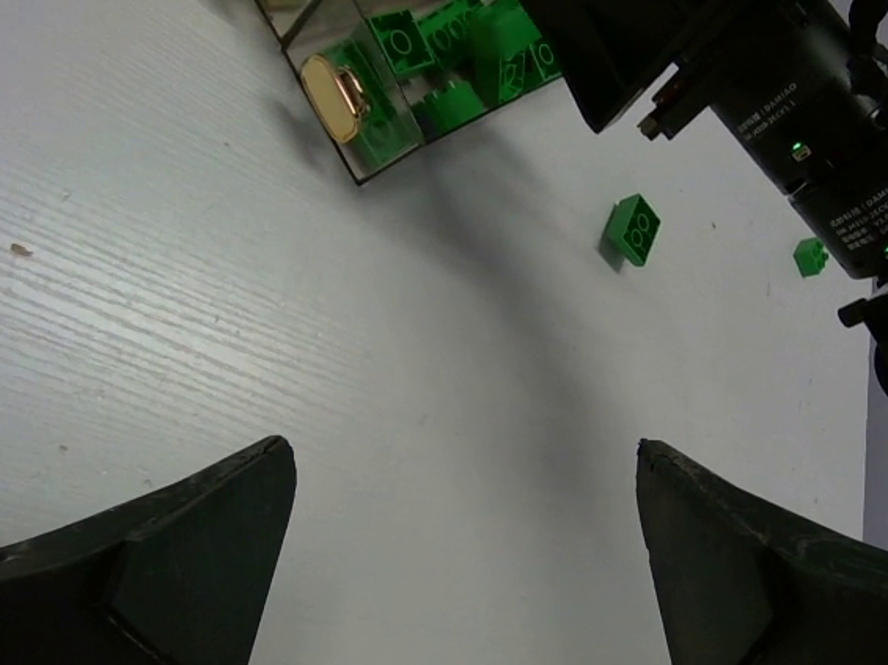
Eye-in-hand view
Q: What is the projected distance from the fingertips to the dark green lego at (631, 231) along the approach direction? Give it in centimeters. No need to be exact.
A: Something like 30 cm.
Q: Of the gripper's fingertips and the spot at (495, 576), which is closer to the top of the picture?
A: The gripper's fingertips are closer to the top edge than the spot at (495, 576).
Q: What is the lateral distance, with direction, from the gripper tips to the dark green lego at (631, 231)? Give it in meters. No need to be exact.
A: It's 0.11 m right.
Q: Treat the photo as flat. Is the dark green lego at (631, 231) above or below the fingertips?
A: The dark green lego at (631, 231) appears above the fingertips in the photo.
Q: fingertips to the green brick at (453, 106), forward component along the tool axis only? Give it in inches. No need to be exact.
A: It's 10 in.
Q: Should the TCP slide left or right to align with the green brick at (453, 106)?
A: Left, that's it.
